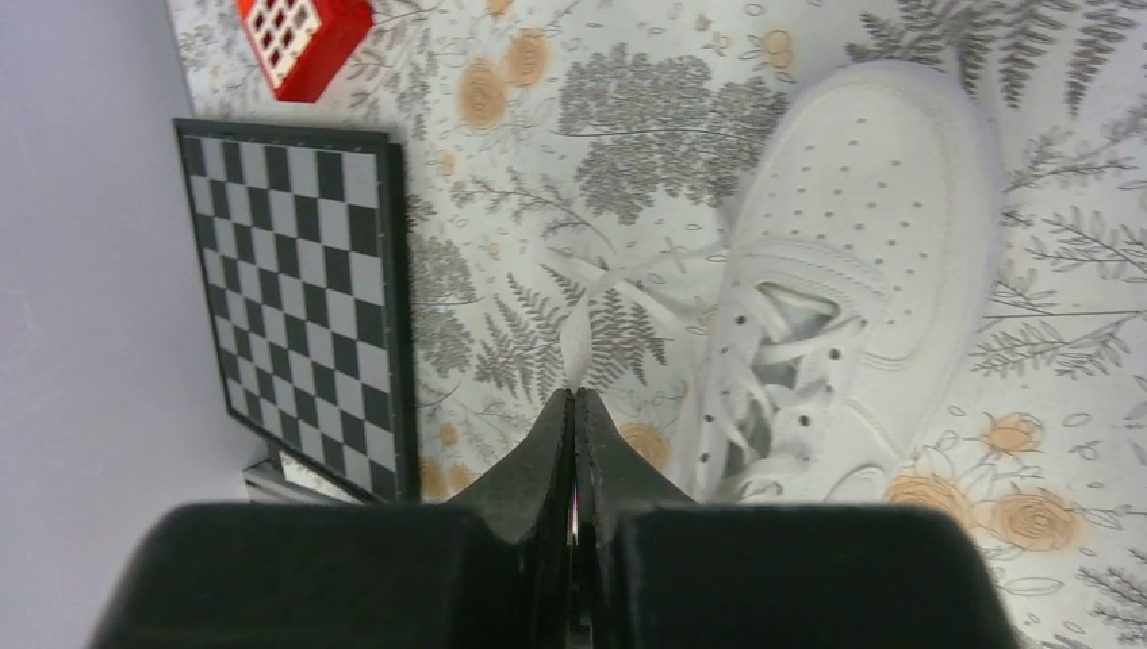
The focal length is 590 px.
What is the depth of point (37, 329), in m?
0.55
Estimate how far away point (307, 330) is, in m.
0.50
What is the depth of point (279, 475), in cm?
67.8
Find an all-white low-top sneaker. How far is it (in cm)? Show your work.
Pixel: (866, 229)
Edges: (729, 261), (976, 328)
Size in the image = sqrt((976 - 729)^2 + (328 - 261)^2) = 256 px
Real size ≈ 9.2 cm
Distance from the camera = focal length * real size / size in the image = 590 * 9.2 / 256 = 21.2 cm
